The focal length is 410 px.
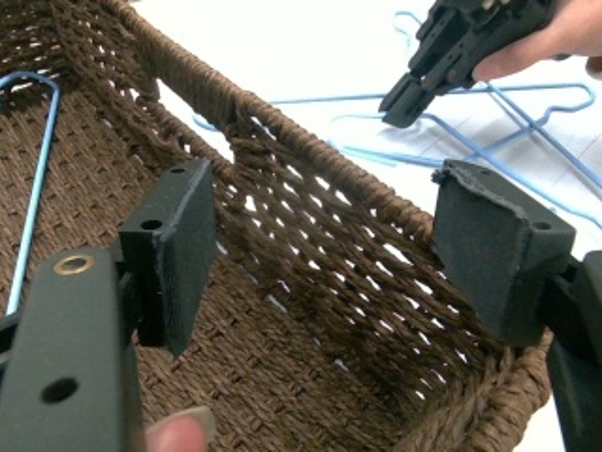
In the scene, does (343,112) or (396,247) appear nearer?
(396,247)

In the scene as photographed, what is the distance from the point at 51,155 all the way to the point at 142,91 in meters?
0.099

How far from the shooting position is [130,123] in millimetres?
274

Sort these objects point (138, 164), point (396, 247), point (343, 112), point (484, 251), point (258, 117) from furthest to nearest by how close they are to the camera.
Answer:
1. point (343, 112)
2. point (138, 164)
3. point (258, 117)
4. point (396, 247)
5. point (484, 251)

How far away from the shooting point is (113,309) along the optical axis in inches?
2.53

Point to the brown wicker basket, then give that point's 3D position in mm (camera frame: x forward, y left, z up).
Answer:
[315, 161], at (159, -5, 25)

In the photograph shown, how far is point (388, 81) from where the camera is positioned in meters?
0.396

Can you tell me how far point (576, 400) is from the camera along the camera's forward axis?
0.068 metres

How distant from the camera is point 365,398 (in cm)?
20.8

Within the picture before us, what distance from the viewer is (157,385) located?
0.665ft

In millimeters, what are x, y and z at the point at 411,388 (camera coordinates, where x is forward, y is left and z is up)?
(182, -49, -73)

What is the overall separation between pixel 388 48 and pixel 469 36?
175 mm

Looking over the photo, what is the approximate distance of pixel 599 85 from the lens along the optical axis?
0.426m

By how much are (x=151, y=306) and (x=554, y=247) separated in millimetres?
80

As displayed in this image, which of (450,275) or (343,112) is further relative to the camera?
(343,112)

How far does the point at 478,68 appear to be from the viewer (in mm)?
279

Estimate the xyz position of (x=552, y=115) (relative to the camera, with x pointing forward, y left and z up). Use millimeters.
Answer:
(385, -238, 104)

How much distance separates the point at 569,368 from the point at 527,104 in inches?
15.41
